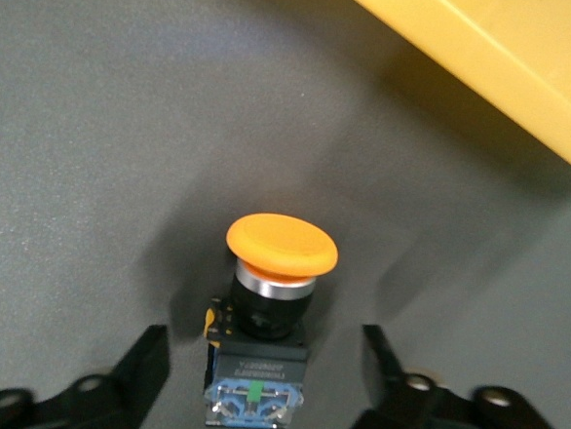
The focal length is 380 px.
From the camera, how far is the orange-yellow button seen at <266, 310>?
Approx. 12.8 cm
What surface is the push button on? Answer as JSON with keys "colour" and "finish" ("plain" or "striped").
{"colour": "grey", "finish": "plain"}
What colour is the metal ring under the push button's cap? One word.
Silver
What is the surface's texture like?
Fine, speckled grain
